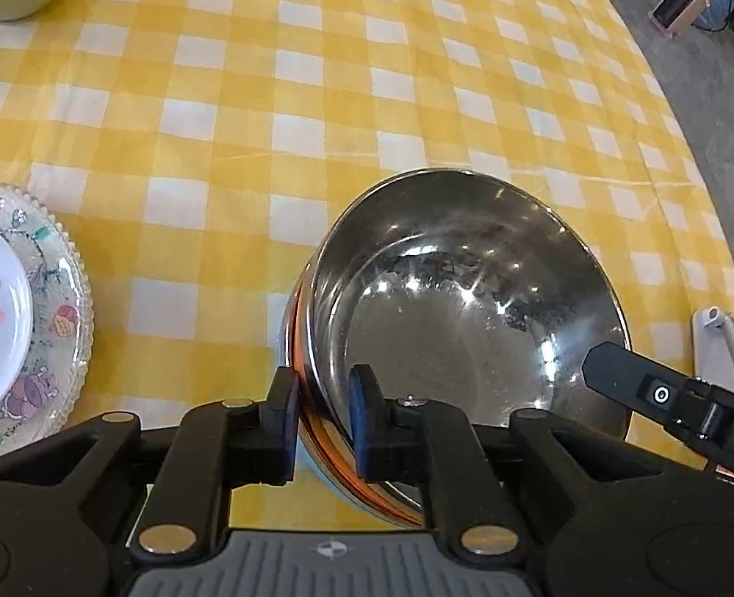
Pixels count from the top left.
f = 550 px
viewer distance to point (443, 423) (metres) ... 0.098
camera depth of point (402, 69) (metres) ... 0.366
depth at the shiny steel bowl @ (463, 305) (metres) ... 0.206
